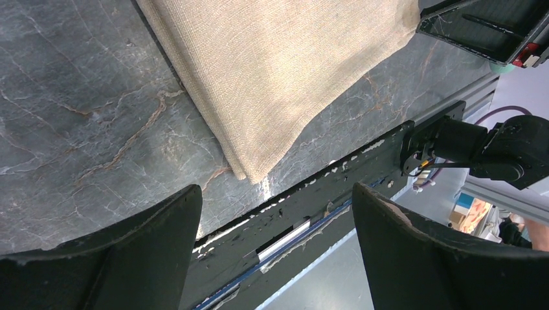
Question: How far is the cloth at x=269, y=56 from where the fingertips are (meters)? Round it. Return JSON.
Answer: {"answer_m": 0.09}

